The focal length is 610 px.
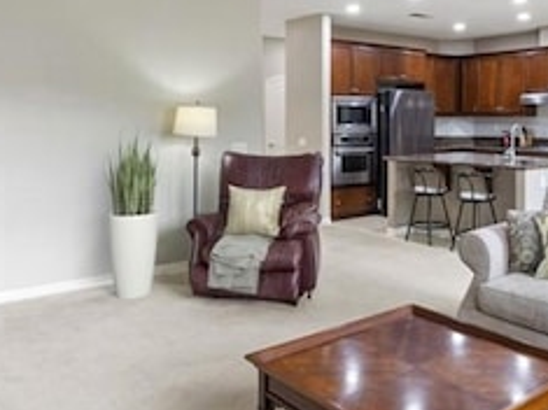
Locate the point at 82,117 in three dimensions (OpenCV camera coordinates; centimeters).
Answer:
(-138, -69, 482)

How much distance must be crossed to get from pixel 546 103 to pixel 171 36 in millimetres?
5395

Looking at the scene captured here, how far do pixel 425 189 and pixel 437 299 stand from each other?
2090 millimetres

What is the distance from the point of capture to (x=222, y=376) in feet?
10.6

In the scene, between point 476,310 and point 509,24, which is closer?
point 476,310

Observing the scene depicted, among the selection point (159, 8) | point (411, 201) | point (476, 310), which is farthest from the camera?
point (411, 201)

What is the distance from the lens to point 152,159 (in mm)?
5097

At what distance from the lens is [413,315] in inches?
109

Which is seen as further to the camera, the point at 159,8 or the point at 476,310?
the point at 159,8

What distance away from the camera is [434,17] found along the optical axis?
7.12 metres

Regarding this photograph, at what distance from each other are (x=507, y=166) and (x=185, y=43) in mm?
3151

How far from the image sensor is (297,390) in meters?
2.12

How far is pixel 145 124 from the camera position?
16.6 ft

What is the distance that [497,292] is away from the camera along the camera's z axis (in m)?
3.03

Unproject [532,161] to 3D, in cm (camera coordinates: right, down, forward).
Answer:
(266, -44, 589)

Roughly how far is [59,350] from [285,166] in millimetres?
1974

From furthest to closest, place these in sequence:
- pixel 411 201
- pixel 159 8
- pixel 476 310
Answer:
1. pixel 411 201
2. pixel 159 8
3. pixel 476 310

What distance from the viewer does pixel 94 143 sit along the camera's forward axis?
489cm

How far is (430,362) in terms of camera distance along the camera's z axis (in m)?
2.28

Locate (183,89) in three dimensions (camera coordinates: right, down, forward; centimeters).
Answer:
(-72, -99, 522)

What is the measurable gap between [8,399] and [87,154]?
2.13 metres

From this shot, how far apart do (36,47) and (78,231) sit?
137 cm
